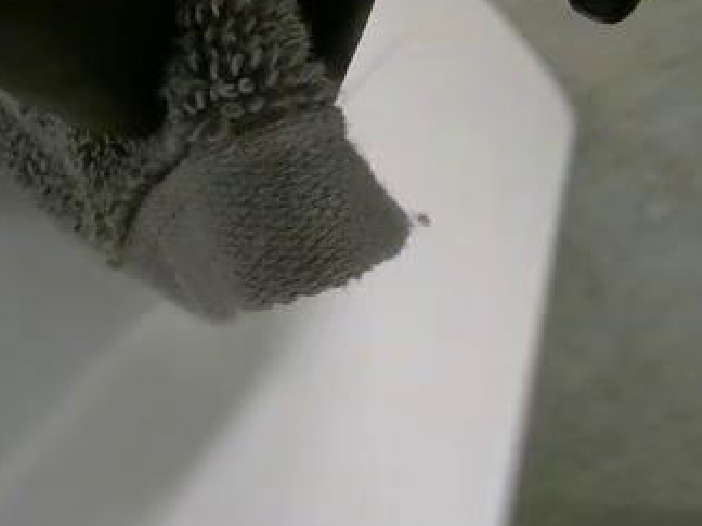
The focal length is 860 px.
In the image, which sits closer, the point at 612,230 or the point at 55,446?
the point at 55,446

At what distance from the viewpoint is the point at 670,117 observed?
2.057ft

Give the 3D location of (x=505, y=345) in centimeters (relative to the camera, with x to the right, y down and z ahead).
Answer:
(6.7, 3.6, 38.8)

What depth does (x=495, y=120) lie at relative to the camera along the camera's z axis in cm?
50.4

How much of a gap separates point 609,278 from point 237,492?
1.695 ft

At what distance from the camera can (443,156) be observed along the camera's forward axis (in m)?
0.42

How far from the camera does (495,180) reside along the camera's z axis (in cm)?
46.0

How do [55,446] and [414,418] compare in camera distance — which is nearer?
[55,446]

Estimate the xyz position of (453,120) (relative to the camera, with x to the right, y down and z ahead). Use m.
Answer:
(0.054, -0.076, 0.457)

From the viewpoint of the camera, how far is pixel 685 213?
25.96 inches

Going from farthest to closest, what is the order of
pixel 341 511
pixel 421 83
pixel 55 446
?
pixel 421 83 → pixel 341 511 → pixel 55 446

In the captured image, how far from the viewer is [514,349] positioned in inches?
15.46

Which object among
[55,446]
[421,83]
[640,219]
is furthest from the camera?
[640,219]

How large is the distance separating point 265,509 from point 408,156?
0.634ft

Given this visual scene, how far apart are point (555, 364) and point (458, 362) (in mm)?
432

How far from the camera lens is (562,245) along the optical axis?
700 mm

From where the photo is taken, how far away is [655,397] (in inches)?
29.46

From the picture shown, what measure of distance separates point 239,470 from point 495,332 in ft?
0.55

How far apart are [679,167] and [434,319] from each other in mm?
366

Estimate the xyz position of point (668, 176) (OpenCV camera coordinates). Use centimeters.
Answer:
(23.3, -6.5, 64.8)

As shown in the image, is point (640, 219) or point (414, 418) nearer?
point (414, 418)

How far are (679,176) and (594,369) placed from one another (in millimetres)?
189

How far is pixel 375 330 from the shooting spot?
1.051ft
